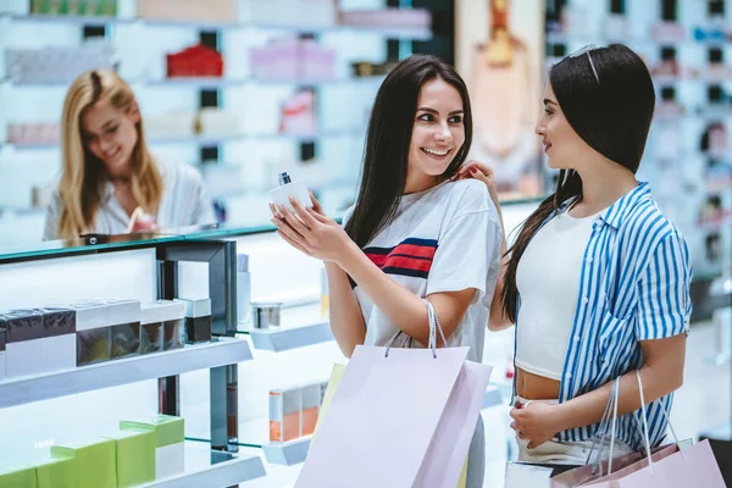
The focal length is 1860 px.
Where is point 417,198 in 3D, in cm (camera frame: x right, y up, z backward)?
(10, 9, -368)

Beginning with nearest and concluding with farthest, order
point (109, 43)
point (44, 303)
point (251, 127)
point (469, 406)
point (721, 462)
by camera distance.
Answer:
1. point (469, 406)
2. point (44, 303)
3. point (721, 462)
4. point (109, 43)
5. point (251, 127)

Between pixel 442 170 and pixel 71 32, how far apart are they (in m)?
8.23

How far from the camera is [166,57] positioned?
11.9 metres

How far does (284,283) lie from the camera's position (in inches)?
199

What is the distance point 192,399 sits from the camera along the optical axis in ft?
14.9

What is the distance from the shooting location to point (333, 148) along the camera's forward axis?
14.2 meters

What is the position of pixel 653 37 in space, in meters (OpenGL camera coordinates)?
(2.32, 1.67, -15.00)

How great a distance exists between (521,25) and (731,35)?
308cm

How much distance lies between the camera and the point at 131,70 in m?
11.5

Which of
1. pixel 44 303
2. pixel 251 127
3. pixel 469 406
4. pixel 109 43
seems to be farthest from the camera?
pixel 251 127

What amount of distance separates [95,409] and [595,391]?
4.66 feet

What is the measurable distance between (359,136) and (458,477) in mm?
11126

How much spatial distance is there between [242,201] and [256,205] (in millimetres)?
129

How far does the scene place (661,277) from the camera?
10.3ft

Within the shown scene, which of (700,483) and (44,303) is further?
(44,303)

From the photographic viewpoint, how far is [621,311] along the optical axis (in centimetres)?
323

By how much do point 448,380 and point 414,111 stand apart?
68 centimetres

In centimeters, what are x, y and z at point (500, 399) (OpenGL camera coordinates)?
(38, -44, -524)

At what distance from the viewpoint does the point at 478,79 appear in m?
12.9

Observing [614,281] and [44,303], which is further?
[44,303]

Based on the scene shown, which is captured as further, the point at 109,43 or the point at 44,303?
the point at 109,43

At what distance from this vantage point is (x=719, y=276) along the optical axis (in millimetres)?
12260
